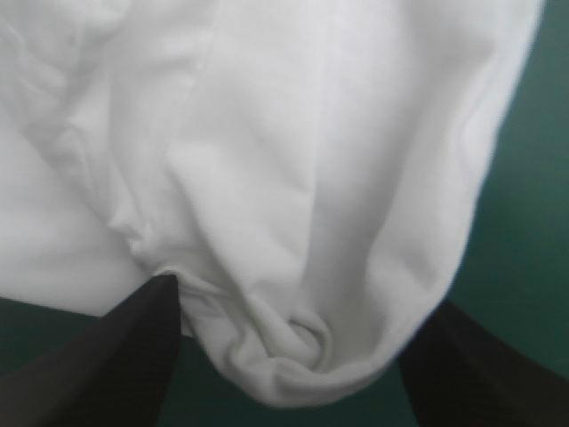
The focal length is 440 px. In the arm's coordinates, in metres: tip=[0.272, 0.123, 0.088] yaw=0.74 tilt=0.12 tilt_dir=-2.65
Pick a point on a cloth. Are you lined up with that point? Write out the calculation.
Cloth: pixel (283, 155)
Spot straight below the gripper: (288, 308)
Gap right in the picture ≈ -0.002 m
Gap up in the picture ≈ 0.044 m
Picture right, in the arm's axes = (cos(yaw), sin(yaw)) = (cos(0.74), sin(0.74)) = (0.738, 0.674)
Picture up, in the arm's axes = (-sin(yaw), cos(yaw)) = (-0.674, 0.738)
Move = gap right * picture right + gap up * picture up = -0.002 * (0.738, 0.674) + 0.044 * (-0.674, 0.738) = (-0.031, 0.031) m
New position = tip + move = (0.272, 0.123) + (-0.031, 0.031) = (0.241, 0.154) m
Length of the move = sqrt((-0.031)^2 + 0.031^2) = 0.044 m
Lined up (within 0.02 m)? 0.044 >= 0.02, so no
